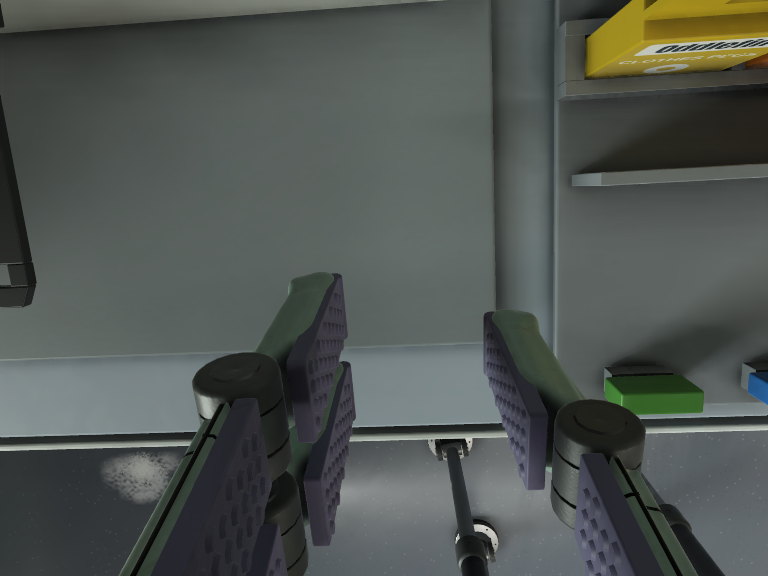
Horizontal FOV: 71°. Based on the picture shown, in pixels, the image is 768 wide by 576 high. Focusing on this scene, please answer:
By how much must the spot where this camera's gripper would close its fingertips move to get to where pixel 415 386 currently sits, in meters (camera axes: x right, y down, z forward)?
(0.010, 0.035, 0.182)

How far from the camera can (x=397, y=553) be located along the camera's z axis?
48.50 inches

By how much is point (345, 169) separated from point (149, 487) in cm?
119.6

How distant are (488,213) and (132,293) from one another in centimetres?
20.3

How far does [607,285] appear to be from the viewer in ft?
0.954

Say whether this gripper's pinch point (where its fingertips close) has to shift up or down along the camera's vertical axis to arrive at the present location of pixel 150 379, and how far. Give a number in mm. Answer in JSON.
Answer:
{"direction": "down", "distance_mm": 32}

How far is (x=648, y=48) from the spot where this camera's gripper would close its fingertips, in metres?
0.163

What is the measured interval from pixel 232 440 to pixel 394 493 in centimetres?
121.1

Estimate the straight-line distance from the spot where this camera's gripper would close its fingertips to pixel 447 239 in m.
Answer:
0.168

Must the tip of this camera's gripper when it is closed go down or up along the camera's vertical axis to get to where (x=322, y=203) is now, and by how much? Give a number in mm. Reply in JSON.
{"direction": "up", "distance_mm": 67}

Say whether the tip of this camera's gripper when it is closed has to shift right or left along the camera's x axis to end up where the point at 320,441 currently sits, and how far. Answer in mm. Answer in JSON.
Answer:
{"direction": "left", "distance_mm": 22}

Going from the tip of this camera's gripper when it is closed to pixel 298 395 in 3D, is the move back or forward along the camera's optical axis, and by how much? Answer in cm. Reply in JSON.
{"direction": "back", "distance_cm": 3.2}

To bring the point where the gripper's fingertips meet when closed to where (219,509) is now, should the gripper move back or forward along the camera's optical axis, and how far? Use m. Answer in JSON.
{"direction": "back", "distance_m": 0.064}

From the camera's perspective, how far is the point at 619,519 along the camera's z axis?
0.245 feet

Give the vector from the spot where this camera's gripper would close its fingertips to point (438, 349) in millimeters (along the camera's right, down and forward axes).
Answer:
(23, 13, 178)

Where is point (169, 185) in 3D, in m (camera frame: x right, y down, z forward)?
(-0.116, -0.055, 0.291)

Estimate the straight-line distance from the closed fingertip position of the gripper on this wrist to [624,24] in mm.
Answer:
171

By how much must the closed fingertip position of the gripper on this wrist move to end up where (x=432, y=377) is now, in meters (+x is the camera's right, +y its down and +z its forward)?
(0.020, 0.030, 0.181)

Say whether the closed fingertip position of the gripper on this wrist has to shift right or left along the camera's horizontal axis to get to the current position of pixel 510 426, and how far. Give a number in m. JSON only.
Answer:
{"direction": "right", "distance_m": 0.018}

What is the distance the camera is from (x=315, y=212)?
29.0 cm
